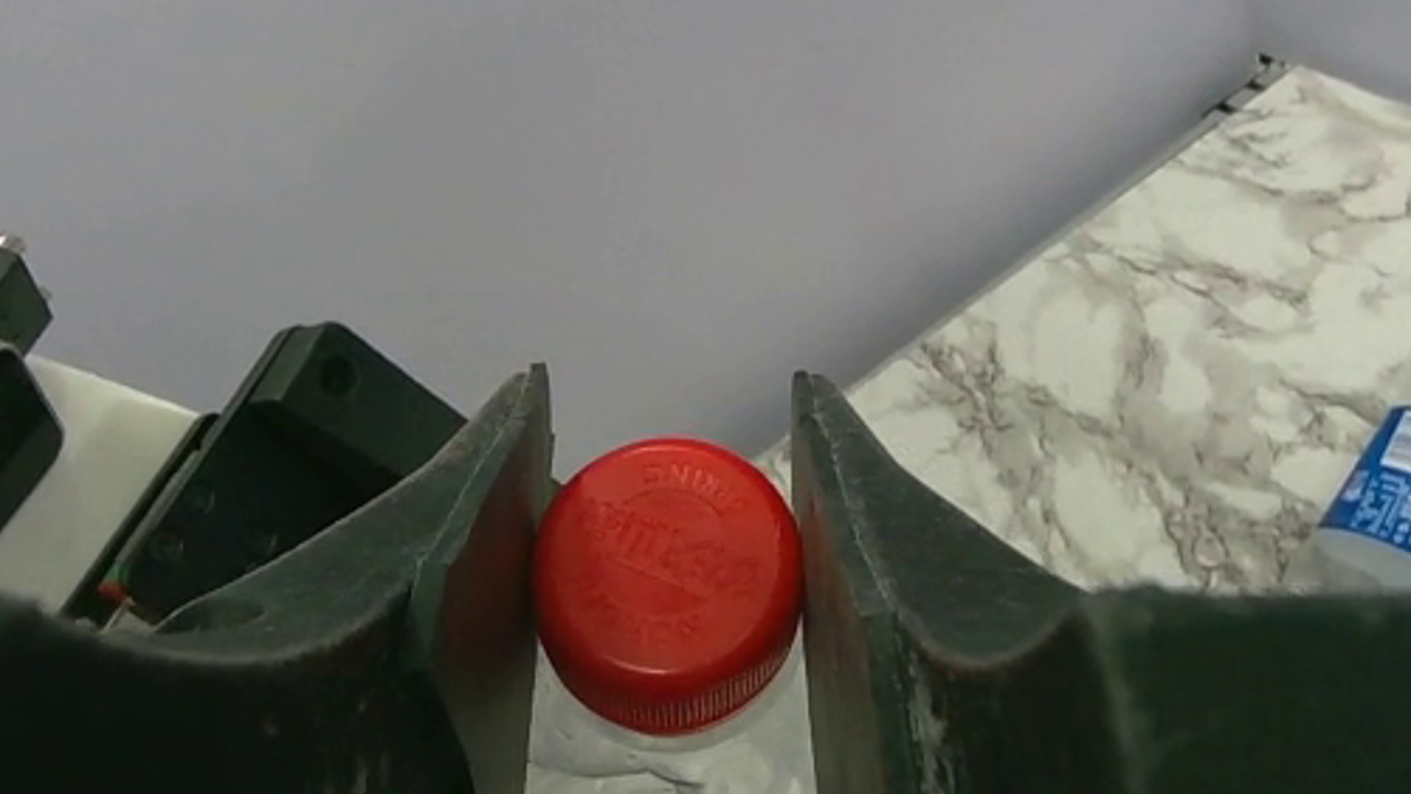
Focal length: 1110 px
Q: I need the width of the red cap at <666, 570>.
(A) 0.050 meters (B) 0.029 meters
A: (B) 0.029 meters
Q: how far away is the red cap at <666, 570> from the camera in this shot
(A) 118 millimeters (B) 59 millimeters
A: (A) 118 millimeters
